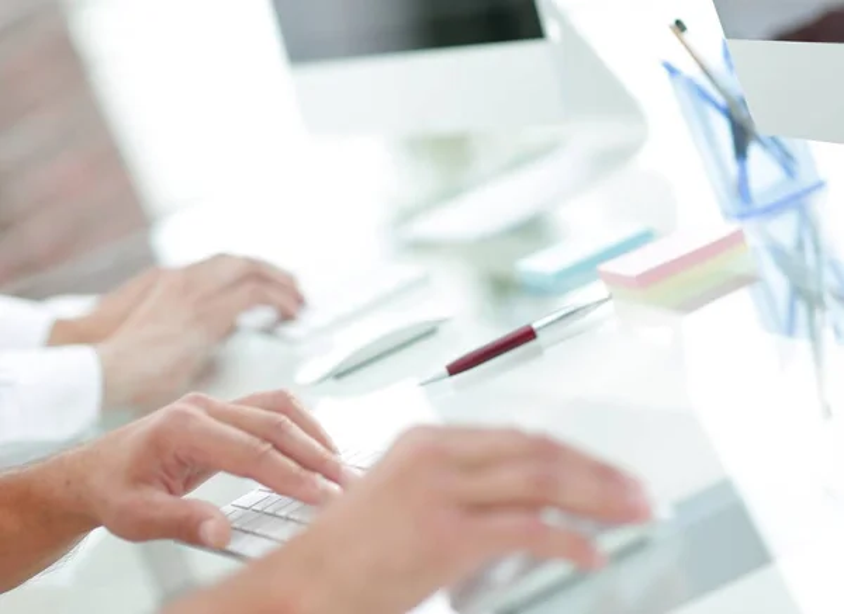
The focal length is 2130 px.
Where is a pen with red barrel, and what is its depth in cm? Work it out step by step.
Position in the image: (514, 340)
Endpoints: (419, 384), (611, 297)
Size in pixels = √((611 − 419)² + (384 − 297)²) = 211 px
Physical size ≈ 12.5 cm
Depth = focal length × physical size ÷ size in pixels = 2130 × 12.5 ÷ 211 = 126.2 cm
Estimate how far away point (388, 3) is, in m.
1.478
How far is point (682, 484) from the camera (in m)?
1.027
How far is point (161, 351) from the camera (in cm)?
147.7
